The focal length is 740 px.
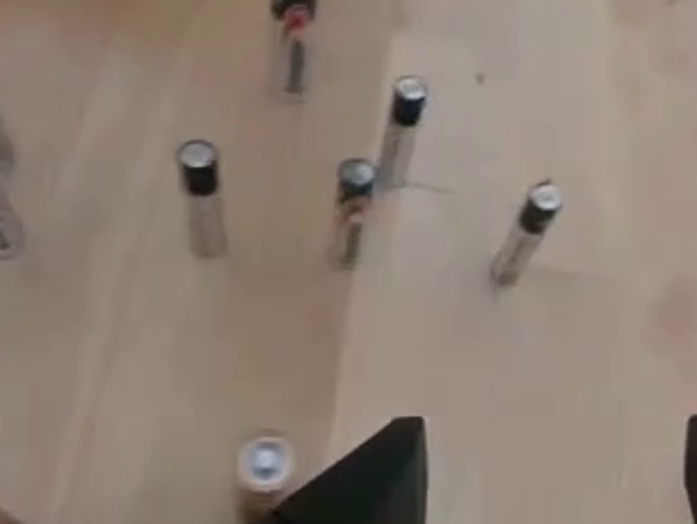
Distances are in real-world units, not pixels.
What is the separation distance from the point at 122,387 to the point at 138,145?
0.261 feet

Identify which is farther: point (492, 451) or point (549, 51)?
point (549, 51)

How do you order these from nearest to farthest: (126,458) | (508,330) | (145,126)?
(126,458), (508,330), (145,126)

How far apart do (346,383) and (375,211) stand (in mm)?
59

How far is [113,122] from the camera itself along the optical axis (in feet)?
0.814

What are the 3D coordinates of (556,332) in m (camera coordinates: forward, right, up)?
(0.221, 0.064, -0.022)

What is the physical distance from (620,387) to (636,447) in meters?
0.019

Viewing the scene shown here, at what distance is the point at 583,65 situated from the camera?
28.4 centimetres

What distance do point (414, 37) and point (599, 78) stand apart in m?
0.073

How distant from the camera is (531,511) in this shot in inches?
7.56

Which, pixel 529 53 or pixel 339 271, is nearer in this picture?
pixel 339 271

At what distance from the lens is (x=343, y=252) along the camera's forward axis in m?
0.223

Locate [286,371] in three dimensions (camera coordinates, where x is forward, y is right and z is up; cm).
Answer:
(20.9, -1.6, -3.0)

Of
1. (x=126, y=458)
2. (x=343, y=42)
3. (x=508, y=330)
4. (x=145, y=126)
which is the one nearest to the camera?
(x=126, y=458)

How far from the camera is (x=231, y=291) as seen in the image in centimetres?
22.1

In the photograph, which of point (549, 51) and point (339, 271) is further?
point (549, 51)

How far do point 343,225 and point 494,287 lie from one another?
0.174ft

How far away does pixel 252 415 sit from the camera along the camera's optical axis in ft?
0.662

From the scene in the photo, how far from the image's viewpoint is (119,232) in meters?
0.228

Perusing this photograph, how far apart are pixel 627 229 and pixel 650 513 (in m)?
0.098

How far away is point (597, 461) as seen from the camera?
0.658 ft

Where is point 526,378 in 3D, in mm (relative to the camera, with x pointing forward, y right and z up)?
(213, 53, -35)

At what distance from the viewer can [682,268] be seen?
0.780 ft
